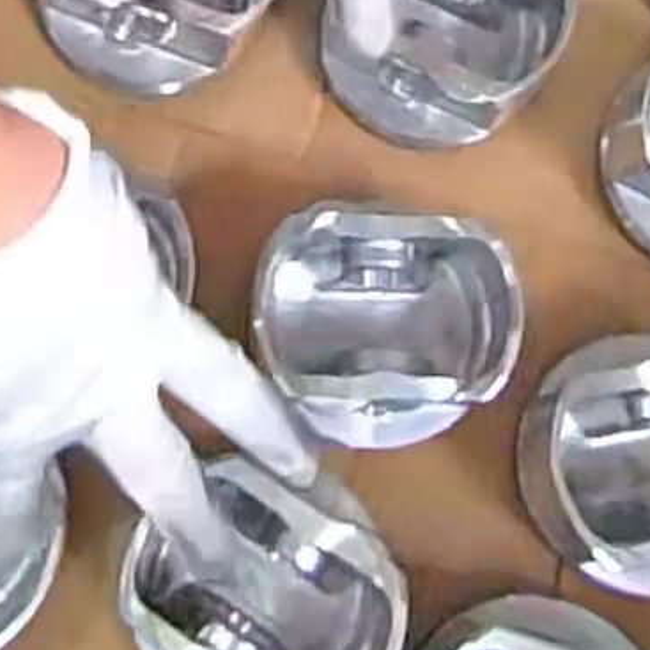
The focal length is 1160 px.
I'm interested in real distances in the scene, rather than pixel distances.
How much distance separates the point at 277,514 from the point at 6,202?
0.166 meters

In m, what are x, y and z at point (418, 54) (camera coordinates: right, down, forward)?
(0.036, -0.105, 0.444)

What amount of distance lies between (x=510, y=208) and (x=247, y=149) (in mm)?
117

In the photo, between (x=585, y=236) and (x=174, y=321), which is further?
(x=585, y=236)

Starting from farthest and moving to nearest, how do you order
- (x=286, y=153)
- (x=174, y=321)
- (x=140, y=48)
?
(x=286, y=153)
(x=140, y=48)
(x=174, y=321)

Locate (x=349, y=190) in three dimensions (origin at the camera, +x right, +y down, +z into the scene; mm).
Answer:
(11, -59, 508)

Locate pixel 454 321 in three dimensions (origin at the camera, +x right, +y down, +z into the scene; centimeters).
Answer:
(5.1, -0.2, 46.7)

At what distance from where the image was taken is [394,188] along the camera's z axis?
19.77 inches

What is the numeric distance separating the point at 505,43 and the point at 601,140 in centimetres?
5.8

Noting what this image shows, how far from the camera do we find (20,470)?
0.367 metres

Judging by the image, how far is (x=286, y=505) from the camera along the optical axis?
0.402 m

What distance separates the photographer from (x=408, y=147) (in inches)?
19.58

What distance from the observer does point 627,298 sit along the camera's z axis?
48.2 cm

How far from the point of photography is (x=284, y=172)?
0.510 meters

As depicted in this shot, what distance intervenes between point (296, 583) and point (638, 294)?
180 millimetres

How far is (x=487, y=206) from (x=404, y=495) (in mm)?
125

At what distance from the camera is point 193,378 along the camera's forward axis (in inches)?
14.12

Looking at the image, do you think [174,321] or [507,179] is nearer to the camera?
[174,321]

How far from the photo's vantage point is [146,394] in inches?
13.98

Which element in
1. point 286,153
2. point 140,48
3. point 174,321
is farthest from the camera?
point 286,153

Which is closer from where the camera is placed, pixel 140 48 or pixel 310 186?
pixel 140 48

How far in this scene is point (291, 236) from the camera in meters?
0.422

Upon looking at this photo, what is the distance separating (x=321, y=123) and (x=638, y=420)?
17.8 centimetres
